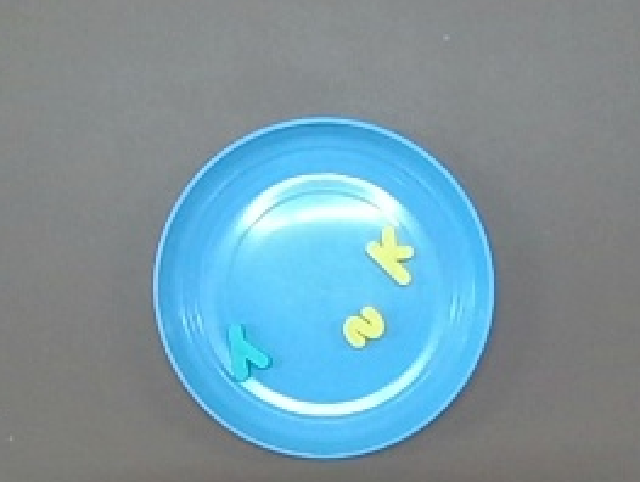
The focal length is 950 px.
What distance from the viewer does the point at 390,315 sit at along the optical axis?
0.566m

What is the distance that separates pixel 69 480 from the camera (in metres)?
0.572

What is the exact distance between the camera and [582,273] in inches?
22.48

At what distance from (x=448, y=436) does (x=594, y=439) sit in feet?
0.296

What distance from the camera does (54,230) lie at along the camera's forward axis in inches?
22.69

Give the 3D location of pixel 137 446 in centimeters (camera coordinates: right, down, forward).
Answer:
(-11.3, 12.7, 57.2)

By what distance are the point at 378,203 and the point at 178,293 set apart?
0.425 feet

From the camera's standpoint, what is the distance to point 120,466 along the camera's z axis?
572 mm

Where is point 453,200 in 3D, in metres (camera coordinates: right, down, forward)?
(0.077, -0.022, 0.550)

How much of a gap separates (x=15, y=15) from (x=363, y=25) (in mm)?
207

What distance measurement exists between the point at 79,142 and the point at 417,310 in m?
0.226

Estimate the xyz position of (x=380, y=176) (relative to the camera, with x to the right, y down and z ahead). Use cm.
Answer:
(3.6, -3.7, 56.7)

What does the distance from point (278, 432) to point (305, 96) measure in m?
0.200

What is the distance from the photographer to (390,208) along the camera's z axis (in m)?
0.568

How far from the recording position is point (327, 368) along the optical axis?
1.855 feet

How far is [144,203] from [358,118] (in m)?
0.138

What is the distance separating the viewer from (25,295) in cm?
57.5

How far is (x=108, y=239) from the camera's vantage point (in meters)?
0.576
